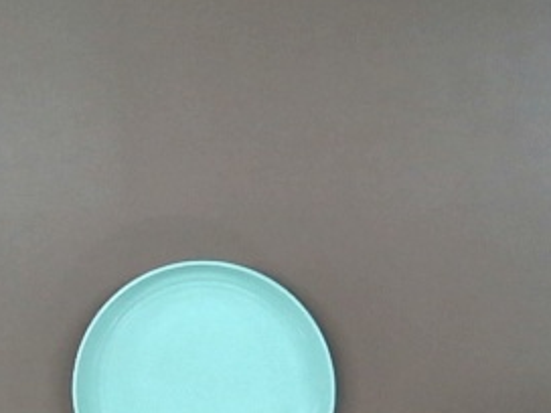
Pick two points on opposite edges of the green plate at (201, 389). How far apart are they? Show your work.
True size: about 20.0 cm
Opposite edges: (71, 390), (335, 390)
Apparent size = 335 - 71 = 264 px
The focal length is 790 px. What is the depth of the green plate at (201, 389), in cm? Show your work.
Distance from the camera = focal length * true size / apparent size = 790 * 20.0 / 264 = 59.8 cm
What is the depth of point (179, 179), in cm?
60.7
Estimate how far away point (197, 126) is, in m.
0.603
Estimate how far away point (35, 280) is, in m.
0.615
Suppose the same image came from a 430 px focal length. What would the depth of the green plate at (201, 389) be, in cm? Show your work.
Distance from the camera = focal length * true size / apparent size = 430 * 20.0 / 264 = 32.6 cm
